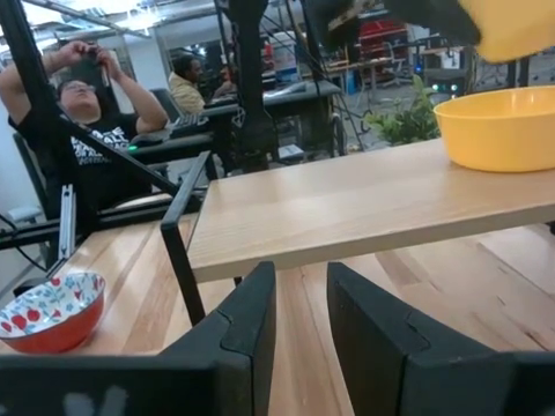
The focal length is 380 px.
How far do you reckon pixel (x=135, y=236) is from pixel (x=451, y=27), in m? That's roughly 0.617 meters.
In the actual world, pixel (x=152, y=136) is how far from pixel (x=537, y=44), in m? Just about 1.208 meters.
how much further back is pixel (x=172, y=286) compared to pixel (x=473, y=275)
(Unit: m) Close to 0.091 meters.
